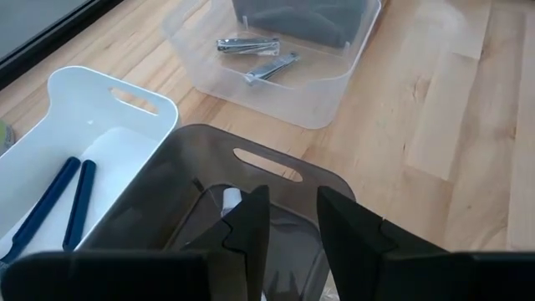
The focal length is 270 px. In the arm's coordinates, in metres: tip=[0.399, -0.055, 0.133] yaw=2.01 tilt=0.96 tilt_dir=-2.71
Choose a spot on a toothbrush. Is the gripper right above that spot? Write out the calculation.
Toothbrush: pixel (25, 234)
Spot straight below the gripper: (282, 271)
Gap right in the image ≈ -0.224 m
Gap up in the image ≈ 0.029 m
Image right, in the arm's axes = (cos(yaw), sin(yaw)) = (cos(2.01), sin(2.01)) = (-0.425, 0.905)
Image up, in the arm's axes = (-sin(yaw), cos(yaw)) = (-0.905, -0.425)
Move = gap right × image right + gap up × image up = -0.224 × (-0.425, 0.905) + 0.029 × (-0.905, -0.425) = (0.069, -0.215) m
Goal = tip + move = (0.399, -0.055) + (0.069, -0.215) = (0.468, -0.270) m
Distance to move = √(0.069² + (-0.215)²) = 0.226 m
Lined up (within 0.02 m)? 0.226 ≥ 0.02, so no
